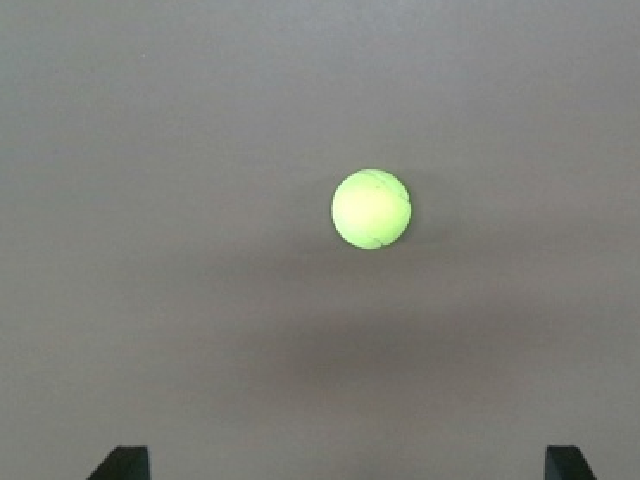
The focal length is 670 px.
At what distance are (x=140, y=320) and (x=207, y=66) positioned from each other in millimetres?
240

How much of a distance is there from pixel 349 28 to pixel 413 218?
0.173 metres

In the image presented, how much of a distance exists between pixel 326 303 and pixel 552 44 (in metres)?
0.301

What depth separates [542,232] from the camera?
57.7cm

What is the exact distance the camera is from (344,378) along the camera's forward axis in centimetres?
63.1

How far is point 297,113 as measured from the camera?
1.901 ft

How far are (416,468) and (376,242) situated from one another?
24.0 centimetres

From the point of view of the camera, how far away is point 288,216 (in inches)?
23.69

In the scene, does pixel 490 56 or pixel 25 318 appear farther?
pixel 25 318

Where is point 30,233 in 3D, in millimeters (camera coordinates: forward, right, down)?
(632, -259, -6)

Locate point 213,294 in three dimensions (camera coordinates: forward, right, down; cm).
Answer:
(62.6, -9.6, 4.9)

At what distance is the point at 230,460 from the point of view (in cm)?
66.2

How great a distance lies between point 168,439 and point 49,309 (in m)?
0.164

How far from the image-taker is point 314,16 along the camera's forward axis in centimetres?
55.8

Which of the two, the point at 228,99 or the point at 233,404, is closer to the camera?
the point at 228,99

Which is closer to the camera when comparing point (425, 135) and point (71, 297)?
point (425, 135)

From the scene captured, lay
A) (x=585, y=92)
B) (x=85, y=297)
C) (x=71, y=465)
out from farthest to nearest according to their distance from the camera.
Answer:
(x=71, y=465)
(x=85, y=297)
(x=585, y=92)

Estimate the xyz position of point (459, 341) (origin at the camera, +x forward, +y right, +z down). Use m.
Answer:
(0.609, 0.129, 0.092)

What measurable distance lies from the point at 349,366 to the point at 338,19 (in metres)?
0.311

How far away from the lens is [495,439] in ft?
2.057

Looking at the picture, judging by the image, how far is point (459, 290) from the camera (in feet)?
1.964

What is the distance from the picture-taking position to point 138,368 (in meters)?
0.651

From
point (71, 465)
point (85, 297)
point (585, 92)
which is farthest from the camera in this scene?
point (71, 465)
